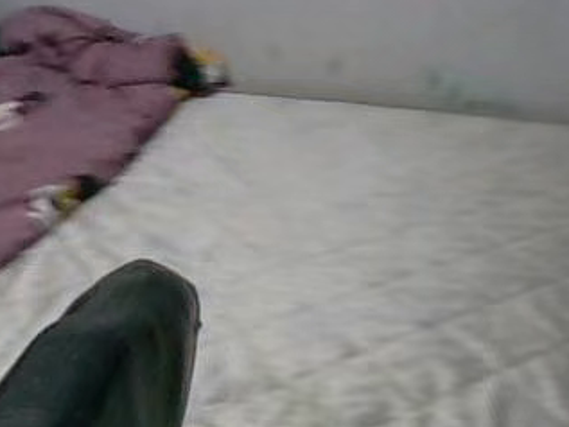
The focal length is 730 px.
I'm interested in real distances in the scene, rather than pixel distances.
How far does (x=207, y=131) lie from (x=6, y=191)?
365 millimetres

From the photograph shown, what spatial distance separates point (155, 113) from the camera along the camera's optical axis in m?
1.288

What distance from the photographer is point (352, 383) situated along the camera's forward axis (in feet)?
2.292

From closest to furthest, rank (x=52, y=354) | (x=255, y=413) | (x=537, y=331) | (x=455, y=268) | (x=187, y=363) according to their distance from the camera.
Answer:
(x=52, y=354) → (x=187, y=363) → (x=255, y=413) → (x=537, y=331) → (x=455, y=268)

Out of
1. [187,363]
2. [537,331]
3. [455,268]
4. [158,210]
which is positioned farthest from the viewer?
[158,210]

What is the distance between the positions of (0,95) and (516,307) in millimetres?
949

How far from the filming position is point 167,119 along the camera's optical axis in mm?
1317

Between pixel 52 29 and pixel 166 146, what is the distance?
410mm

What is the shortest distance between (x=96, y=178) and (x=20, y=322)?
32.0 centimetres

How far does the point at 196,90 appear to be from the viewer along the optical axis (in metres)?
1.417

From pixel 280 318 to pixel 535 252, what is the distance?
345 millimetres

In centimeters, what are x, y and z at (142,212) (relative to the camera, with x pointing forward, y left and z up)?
(102.2, 19.0, 0.0)

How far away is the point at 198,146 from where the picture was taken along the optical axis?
1.223m

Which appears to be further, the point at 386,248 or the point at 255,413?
the point at 386,248

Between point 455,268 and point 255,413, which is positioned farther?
point 455,268

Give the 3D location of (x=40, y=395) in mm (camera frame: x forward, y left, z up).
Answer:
(67, 22, -16)

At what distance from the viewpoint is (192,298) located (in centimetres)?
10.1

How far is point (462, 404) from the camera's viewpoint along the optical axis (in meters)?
0.663

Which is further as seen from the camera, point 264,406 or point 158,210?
point 158,210

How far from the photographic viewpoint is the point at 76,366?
0.231 feet

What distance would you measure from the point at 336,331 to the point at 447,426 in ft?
0.573

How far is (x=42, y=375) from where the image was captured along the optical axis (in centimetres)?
6.9

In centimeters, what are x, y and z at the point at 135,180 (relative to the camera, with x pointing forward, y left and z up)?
(111.5, 21.7, 4.7)
